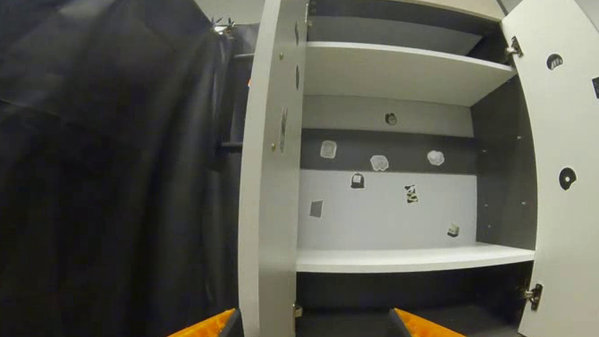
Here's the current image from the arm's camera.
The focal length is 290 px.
Query: Please report the distance between the lens and the higher white shelf at (401, 70). Answer in inches. A rough figure will do.
Result: 22 inches
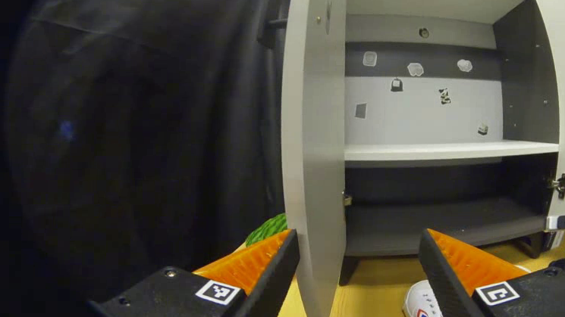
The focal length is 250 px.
Query: Please report the distance between the lens and the shoe cabinet at (428, 80). Answer in inches. A rough figure will do.
Result: 20 inches
